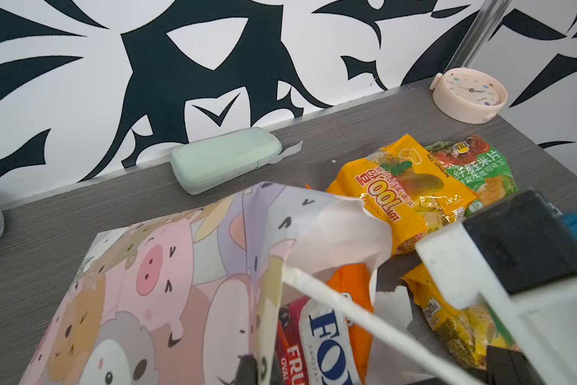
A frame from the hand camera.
Operator: How long is the pale green case from one end to the other?
A. 4 inches
B. 12 inches
C. 7 inches
D. 23 inches
Robot: C
Operator: how wide would u say the pale green case is
A. 10 inches
B. 5 inches
C. 3 inches
D. 1 inch
Robot: C
